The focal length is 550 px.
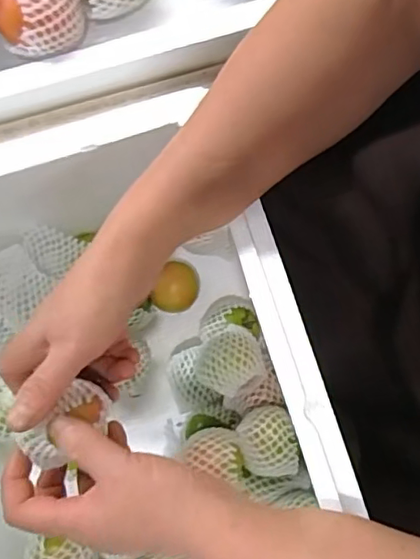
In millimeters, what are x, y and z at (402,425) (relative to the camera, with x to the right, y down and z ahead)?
(192, 144, 525)

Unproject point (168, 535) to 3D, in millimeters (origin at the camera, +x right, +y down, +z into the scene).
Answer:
(-20, 144, 328)

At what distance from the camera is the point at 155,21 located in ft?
1.425

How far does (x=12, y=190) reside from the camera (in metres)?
0.434

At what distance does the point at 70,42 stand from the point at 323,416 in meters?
0.321

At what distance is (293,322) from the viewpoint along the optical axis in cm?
37.9

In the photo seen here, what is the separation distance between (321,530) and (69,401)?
0.180 metres

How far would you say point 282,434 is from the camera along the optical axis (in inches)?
18.24

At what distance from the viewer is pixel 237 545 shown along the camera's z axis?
1.031ft

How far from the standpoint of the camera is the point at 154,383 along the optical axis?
0.567 m

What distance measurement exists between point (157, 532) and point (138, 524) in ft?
0.042

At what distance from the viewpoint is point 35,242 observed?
517 millimetres

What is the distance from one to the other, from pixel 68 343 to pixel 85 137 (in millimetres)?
149

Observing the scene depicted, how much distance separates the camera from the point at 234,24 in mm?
400

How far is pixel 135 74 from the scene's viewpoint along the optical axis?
41.8 centimetres

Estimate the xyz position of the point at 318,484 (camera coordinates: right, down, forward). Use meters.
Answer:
(0.071, 0.131, 0.352)

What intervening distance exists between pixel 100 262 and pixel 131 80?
15.2 cm
